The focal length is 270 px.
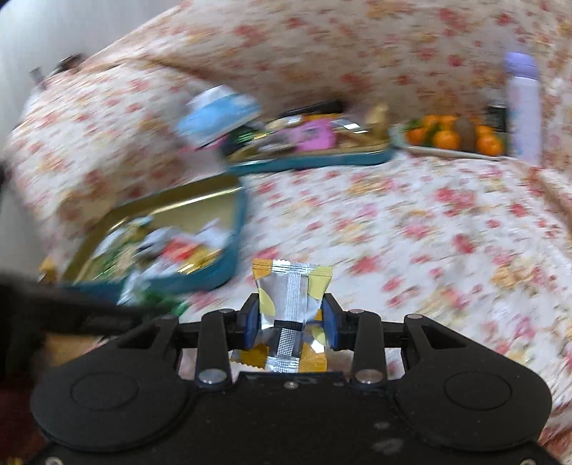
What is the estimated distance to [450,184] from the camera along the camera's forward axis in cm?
30.7

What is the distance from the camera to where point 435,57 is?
0.345m

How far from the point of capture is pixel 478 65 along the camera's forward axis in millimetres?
314

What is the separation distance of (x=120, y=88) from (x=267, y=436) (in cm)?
65.4

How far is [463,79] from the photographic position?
35.2cm

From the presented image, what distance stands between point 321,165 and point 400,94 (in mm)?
236

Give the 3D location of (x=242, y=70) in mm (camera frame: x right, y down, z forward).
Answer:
(-106, -348, 483)

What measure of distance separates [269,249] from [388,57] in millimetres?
402

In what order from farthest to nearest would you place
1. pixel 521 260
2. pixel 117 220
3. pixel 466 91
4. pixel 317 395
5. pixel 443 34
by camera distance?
pixel 117 220
pixel 466 91
pixel 443 34
pixel 521 260
pixel 317 395

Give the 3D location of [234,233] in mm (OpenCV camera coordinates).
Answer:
(-63, -1, 285)

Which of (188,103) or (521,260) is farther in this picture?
(188,103)

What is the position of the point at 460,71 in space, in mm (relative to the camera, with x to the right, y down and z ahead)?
(302, -294, 341)

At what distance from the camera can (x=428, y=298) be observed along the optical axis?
0.675 feet

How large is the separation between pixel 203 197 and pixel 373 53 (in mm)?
403

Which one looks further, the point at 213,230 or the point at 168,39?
the point at 168,39

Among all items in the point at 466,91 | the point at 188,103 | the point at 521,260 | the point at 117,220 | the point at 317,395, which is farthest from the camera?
the point at 188,103

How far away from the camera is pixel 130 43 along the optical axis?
477mm

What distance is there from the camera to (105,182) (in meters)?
0.391

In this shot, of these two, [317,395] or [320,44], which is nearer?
[317,395]

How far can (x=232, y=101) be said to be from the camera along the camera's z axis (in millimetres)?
484

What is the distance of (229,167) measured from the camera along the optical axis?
46.7 cm

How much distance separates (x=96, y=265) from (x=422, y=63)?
2.192 ft

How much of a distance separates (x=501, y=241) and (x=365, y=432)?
28.0cm
